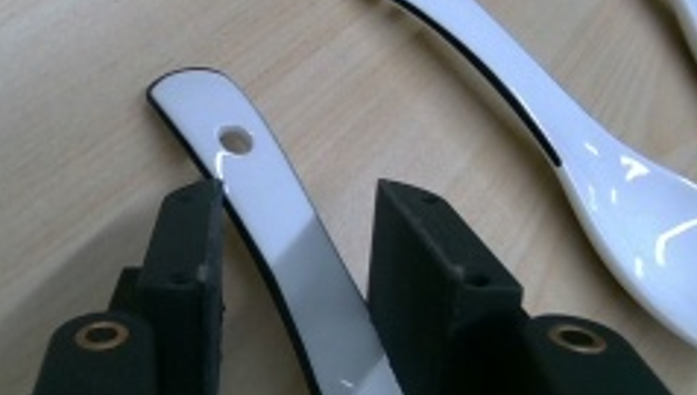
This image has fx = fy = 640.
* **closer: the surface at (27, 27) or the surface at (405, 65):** the surface at (27, 27)
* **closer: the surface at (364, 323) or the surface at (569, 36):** the surface at (364, 323)
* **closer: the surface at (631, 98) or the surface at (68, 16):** the surface at (68, 16)
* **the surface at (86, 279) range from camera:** 3.9 in
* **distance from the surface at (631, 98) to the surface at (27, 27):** 6.1 in
